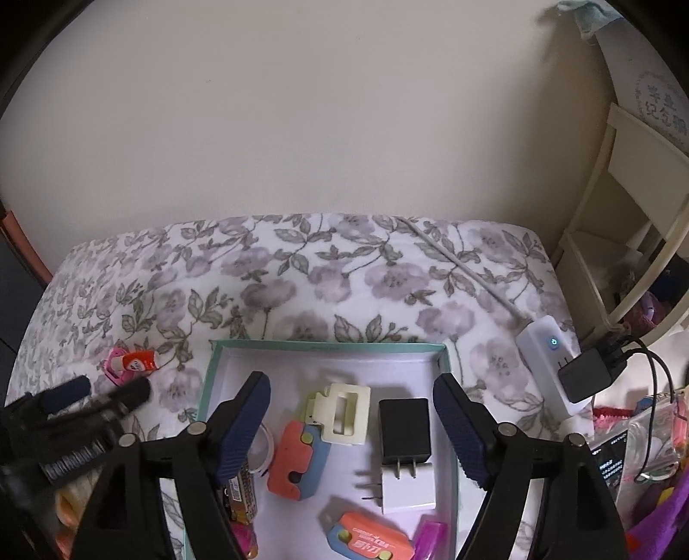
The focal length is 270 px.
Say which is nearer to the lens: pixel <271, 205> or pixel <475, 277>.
pixel <475, 277>

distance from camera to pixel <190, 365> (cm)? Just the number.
26.9

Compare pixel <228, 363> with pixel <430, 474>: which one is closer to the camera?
pixel <430, 474>

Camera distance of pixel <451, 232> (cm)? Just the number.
36.7

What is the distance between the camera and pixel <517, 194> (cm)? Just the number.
35.1

